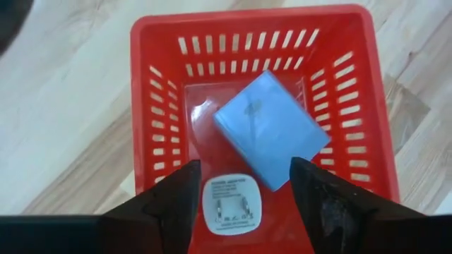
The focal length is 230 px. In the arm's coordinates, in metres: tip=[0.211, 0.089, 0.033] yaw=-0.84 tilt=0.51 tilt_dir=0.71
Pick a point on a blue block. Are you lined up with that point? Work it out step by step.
Blue block: at (269, 132)
Where the gripper would land: (246, 168)
Error right in the picture ≈ 0.012 m
Error up in the picture ≈ 0.018 m
Picture right, in the arm's axes = (cos(yaw), sin(yaw)) = (cos(-0.84), sin(-0.84)) = (0.667, -0.745)
Picture up, in the arm's axes = (-sin(yaw), cos(yaw)) = (0.745, 0.667)
Move = error right × picture right + error up × picture up = 0.012 × (0.667, -0.745) + 0.018 × (0.745, 0.667) = (0.021, 0.003) m
New position = tip + move = (0.211, 0.089) + (0.021, 0.003) = (0.232, 0.092) m
Distance to move = √(0.021² + 0.003²) = 0.021 m
Lined up (within 0.02 m)? 0.021 ≥ 0.02, so no
